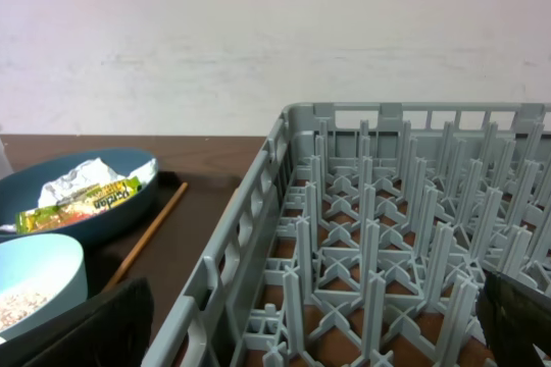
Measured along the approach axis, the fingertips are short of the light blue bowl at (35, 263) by 17.5 cm.
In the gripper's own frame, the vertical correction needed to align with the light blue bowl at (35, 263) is 12.7 cm down.
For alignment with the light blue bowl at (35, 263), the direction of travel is left.
